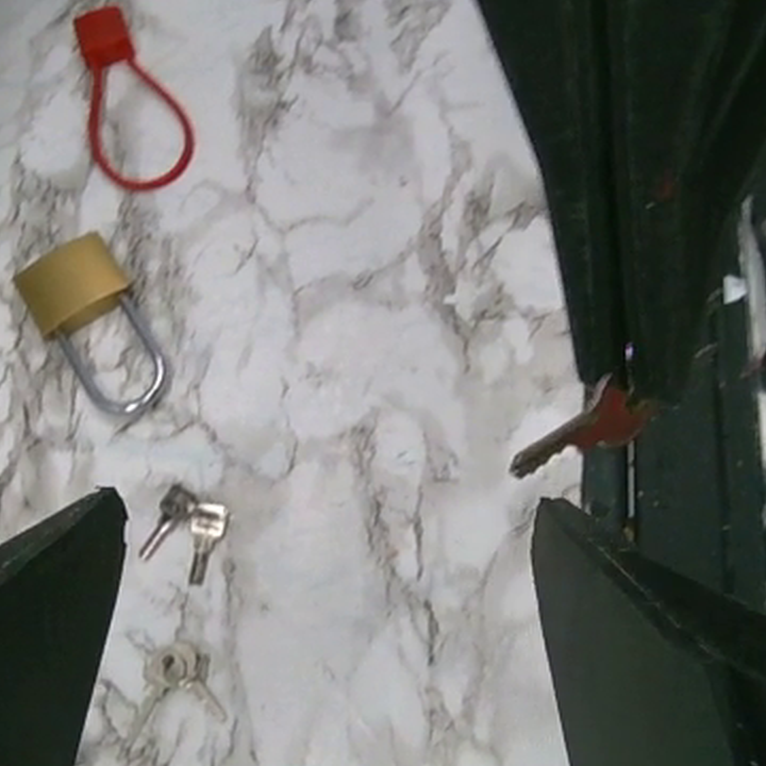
i want the key @ (175, 507) where the brass padlock @ (75, 284) is. how far left/right, up/down and forward/back in camera terms? Use mm. A rough figure will do. Positive means right and down and forward.
[-65, -121, 37]
Does the width of the brass padlock exceed 90 mm?
no
